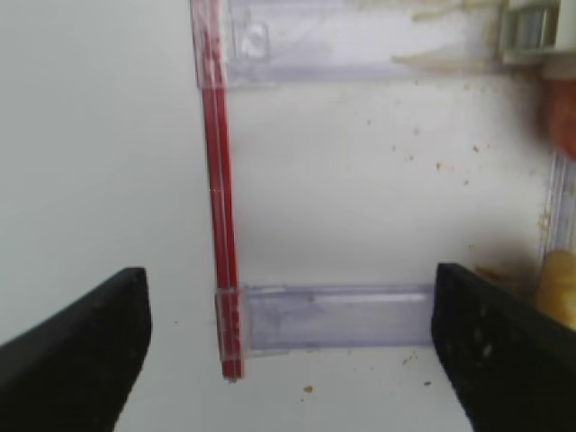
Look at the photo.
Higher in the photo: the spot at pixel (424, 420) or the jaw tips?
the jaw tips
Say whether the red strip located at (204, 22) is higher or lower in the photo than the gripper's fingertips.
higher
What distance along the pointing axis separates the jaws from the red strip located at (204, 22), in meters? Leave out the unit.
0.110
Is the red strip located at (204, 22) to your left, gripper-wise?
yep
